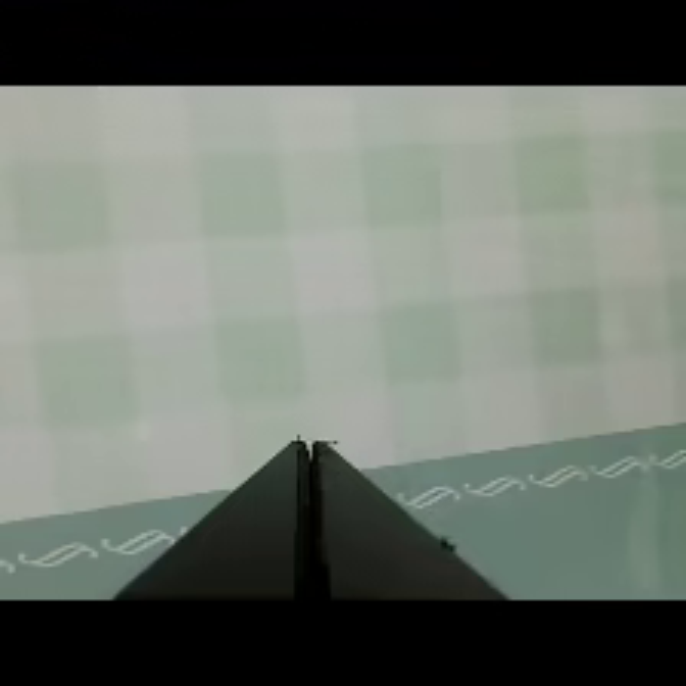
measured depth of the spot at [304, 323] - 13.4 inches.
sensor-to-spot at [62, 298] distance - 12.4 inches.
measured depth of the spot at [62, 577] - 12.8 inches.
